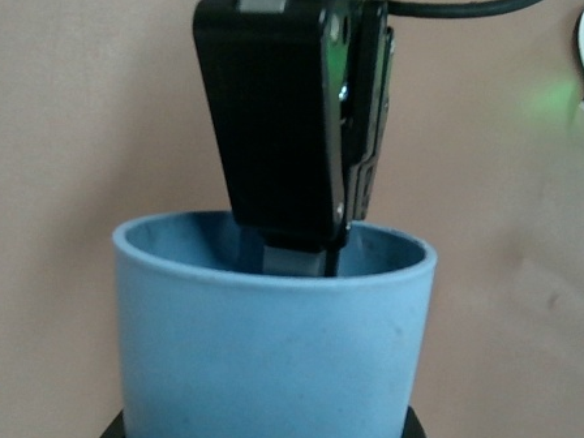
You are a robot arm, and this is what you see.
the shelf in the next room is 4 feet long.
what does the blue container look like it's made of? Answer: it looks like it's made of plastic.
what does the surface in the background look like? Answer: it's a mostly plain, beige-pink surface.
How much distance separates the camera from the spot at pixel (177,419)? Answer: 103mm
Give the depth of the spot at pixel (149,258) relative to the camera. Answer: 100mm
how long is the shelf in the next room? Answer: the shelf in the next room is 4 feet long.
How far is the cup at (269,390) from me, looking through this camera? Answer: 98mm
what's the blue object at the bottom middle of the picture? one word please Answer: cup
